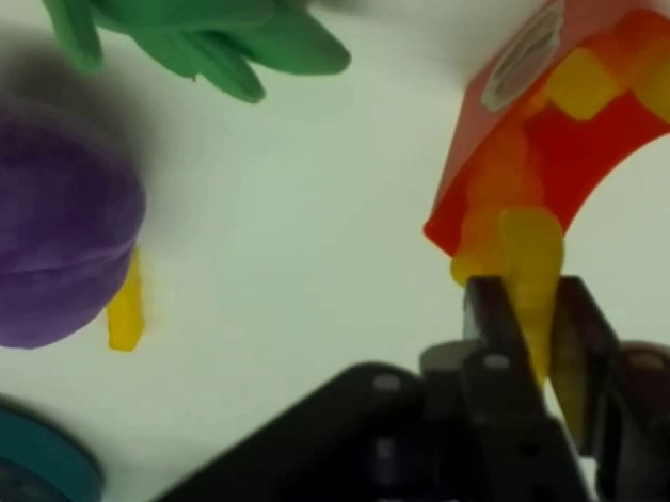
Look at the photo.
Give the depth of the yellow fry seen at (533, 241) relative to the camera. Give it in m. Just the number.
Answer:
0.159
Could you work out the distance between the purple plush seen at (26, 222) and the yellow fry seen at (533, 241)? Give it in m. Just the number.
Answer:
0.144
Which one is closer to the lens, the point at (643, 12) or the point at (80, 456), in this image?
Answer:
point at (643, 12)
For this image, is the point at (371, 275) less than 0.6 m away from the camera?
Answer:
yes
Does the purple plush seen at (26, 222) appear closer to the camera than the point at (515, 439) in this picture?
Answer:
no
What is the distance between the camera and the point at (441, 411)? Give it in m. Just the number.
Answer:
0.123
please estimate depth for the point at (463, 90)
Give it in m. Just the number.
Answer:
0.232
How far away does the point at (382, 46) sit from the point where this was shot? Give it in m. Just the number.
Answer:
0.226
